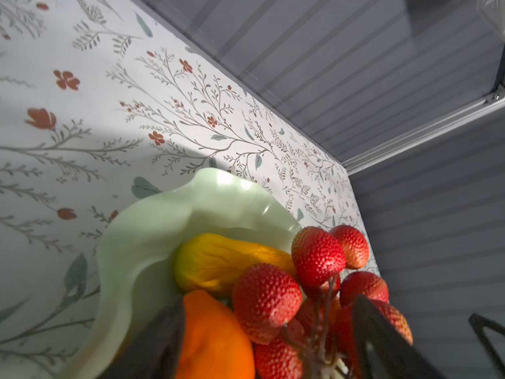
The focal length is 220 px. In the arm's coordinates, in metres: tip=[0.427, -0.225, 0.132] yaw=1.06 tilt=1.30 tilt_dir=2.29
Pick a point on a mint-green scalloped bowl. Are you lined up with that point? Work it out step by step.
Mint-green scalloped bowl: pixel (143, 230)
Spot straight below the gripper: (138, 335)
Offset right in the picture ≈ -0.037 m (measured in the arm's xy plane; from this camera angle, the point appears right of the landing spot)
Offset up in the picture ≈ 0.041 m
Picture right, in the arm's axes = (cos(yaw), sin(yaw)) = (cos(1.06), sin(1.06)) = (0.489, 0.872)
Picture up, in the arm's axes = (-sin(yaw), cos(yaw)) = (-0.872, 0.489)
Move = offset right × picture right + offset up × picture up = -0.037 × (0.489, 0.872) + 0.041 × (-0.872, 0.489) = (-0.054, -0.012) m
New position = tip + move = (0.427, -0.225) + (-0.054, -0.012) = (0.373, -0.237) m
Distance to move = √((-0.054)² + (-0.012)²) = 0.055 m
Lined up (within 0.02 m)? 0.055 ≥ 0.02, so no
